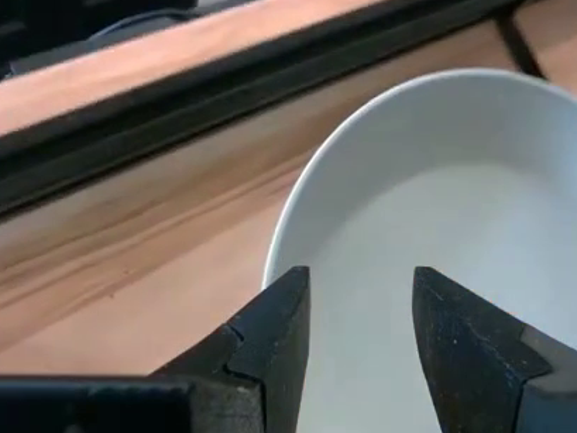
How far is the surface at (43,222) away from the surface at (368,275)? approx 11.8 centimeters
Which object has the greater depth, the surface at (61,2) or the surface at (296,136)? The surface at (61,2) is the more distant one.
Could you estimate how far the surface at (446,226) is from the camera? Depth: 19.2 centimeters.
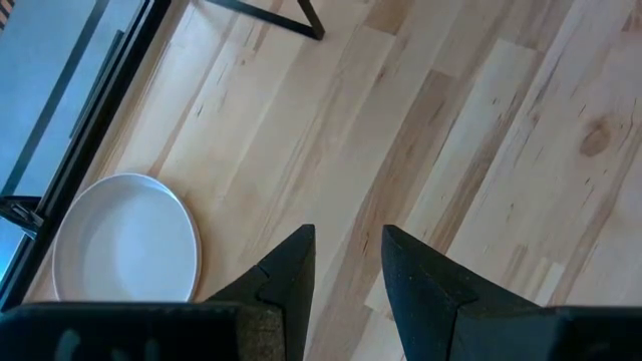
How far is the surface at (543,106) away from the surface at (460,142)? approx 7.6 centimeters
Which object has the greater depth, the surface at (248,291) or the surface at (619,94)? The surface at (619,94) is the more distant one.
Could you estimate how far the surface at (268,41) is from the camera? Depth: 35.7 centimeters.
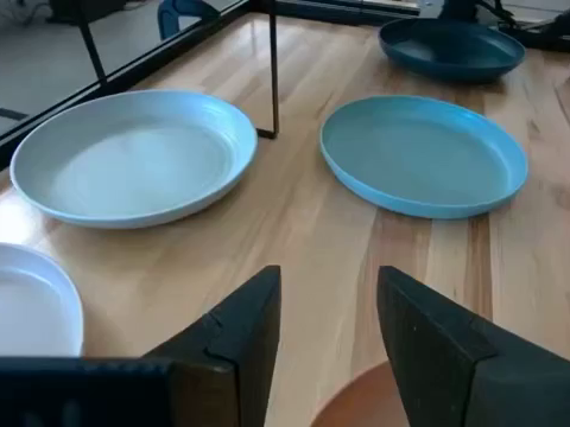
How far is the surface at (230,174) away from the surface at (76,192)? approx 12.7 centimeters
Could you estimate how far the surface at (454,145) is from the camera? Depth: 37.7 centimeters.
